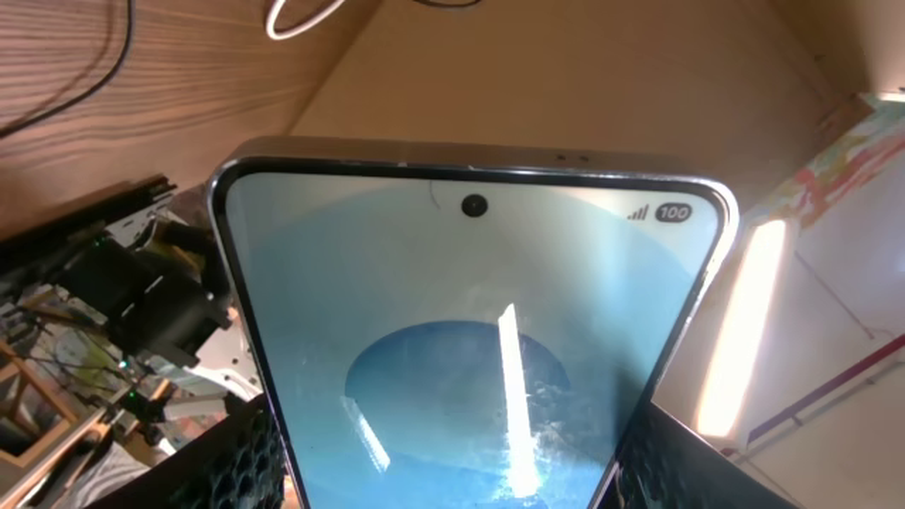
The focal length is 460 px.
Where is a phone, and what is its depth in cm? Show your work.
Location: (470, 280)
Edges: (243, 323), (686, 323)
Span in pixels = 686 - 243 = 443 px
Physical span ≈ 7.2 cm
Distance = focal length × physical span / span in pixels = 460 × 7.2 / 443 = 7.5 cm
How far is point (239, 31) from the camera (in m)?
0.45
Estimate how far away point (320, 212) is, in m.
0.06
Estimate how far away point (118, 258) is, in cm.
44.3
